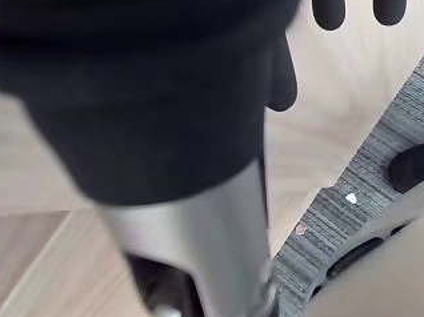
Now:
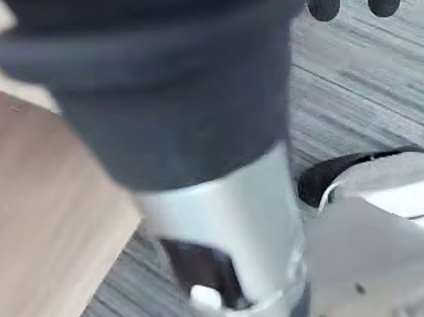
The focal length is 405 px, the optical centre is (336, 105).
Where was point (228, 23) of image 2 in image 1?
on the gripper
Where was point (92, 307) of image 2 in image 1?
out of view
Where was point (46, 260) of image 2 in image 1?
hidden
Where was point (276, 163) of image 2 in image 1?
on the gripper
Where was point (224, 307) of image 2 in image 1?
on the gripper
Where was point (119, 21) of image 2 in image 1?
on the gripper
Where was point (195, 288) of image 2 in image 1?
on the gripper
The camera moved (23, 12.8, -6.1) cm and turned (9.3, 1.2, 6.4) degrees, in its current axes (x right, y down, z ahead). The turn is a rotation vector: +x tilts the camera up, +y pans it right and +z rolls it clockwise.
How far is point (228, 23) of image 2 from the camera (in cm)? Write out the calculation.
Same point in image 1: it moves with the camera, so can't triangulate
Depth ~ 5.0 cm
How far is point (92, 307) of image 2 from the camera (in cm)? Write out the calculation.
Same point in image 1: out of view, so can't triangulate
Depth ~ 58.1 cm
